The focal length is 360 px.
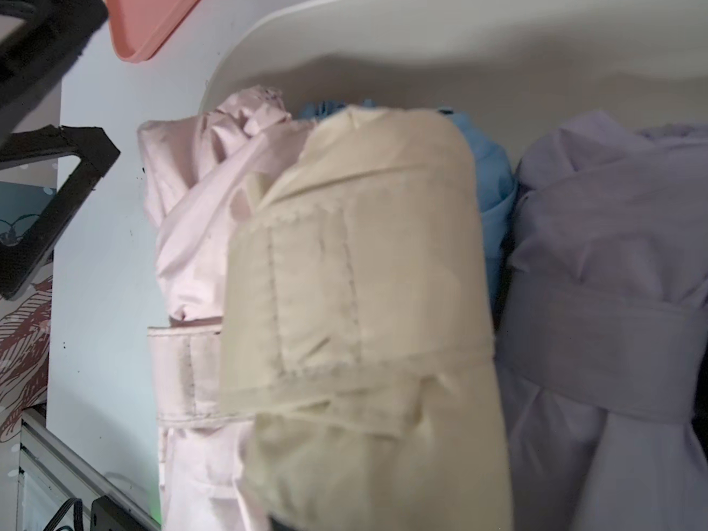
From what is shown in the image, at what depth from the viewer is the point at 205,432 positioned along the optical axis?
12.2 cm

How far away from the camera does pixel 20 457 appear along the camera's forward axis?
1.674ft

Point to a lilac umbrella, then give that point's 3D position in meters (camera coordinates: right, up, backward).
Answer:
(613,252), at (0.070, 0.003, -0.093)

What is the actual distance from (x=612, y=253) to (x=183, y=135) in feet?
0.41

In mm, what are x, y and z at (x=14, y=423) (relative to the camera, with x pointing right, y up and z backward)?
(-442, -192, -504)

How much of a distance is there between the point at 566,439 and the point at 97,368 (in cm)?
44.2

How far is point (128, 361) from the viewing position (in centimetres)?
35.5

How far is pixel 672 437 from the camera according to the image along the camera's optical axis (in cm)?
8.9

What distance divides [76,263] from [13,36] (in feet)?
1.36

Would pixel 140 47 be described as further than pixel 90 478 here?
No

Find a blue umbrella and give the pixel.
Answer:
(487,173)

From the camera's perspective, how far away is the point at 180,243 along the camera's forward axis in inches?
4.33

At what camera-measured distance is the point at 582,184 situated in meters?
0.10

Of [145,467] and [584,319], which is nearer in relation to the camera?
[584,319]

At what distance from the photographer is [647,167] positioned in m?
0.09

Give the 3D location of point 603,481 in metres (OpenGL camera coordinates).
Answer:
(0.064, -0.051, -0.089)

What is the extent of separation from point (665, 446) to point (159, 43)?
0.40 m

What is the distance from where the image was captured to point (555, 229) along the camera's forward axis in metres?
0.10

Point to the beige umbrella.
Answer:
(362, 301)

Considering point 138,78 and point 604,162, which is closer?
point 604,162
